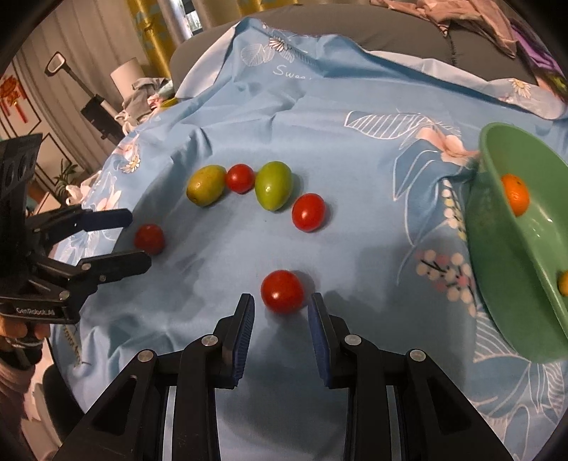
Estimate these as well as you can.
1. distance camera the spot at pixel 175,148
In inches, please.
9.2 inches
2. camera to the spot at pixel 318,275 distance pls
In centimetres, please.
14.6 centimetres
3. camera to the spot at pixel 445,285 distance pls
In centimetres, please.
9.6 centimetres
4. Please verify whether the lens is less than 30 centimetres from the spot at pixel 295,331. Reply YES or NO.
YES
